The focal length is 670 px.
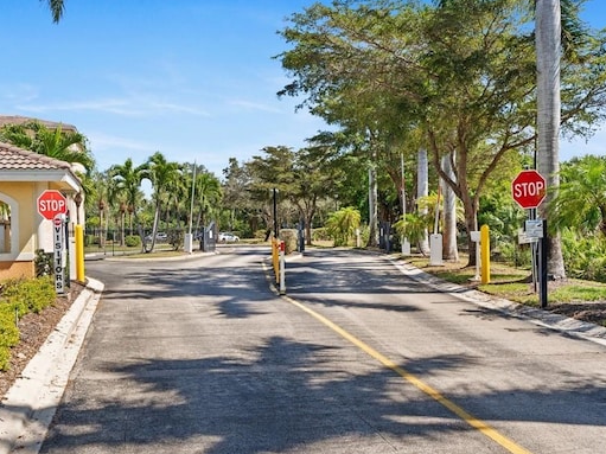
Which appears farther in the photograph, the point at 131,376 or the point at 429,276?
the point at 429,276

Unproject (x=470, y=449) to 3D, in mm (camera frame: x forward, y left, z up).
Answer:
(5420, -1342, -1793)

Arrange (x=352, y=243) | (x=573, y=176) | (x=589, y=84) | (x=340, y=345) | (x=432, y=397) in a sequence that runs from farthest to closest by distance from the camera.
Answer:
(x=352, y=243) → (x=589, y=84) → (x=573, y=176) → (x=340, y=345) → (x=432, y=397)

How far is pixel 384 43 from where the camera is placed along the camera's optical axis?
21.4 m

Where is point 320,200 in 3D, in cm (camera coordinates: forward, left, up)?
(7260, -191, 282)

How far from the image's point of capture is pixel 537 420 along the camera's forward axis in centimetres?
623

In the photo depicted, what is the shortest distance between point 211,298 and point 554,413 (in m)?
10.7

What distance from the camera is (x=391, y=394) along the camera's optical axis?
712 cm

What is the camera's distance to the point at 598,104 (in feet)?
68.6

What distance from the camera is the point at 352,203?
2445 inches

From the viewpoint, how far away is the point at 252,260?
109 feet

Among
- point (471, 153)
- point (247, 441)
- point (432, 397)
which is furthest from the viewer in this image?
point (471, 153)

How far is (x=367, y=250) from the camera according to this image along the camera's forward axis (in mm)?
42653

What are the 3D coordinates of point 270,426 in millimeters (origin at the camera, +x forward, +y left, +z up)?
(6066, 292, -1813)

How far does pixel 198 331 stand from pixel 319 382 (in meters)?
4.10

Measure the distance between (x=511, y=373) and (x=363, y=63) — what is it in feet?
49.2

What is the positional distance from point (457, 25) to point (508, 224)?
23.4 metres

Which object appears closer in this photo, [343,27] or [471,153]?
[343,27]

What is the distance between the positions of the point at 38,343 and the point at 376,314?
6.47 metres

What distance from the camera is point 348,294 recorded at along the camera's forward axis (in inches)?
668

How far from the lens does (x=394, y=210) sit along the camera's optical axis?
176ft

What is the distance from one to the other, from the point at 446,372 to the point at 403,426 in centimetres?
227

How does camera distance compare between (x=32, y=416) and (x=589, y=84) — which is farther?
(x=589, y=84)
